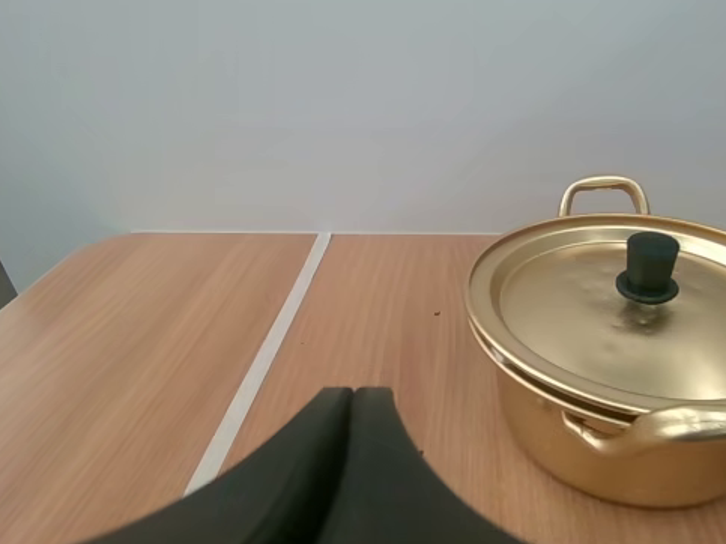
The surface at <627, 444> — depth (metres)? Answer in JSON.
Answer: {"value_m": 0.201}
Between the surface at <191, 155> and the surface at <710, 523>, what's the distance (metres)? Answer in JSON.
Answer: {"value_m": 0.446}
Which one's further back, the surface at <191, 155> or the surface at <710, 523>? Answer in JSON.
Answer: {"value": "surface at <191, 155>"}
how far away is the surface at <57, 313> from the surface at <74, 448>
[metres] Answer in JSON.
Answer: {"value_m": 0.155}
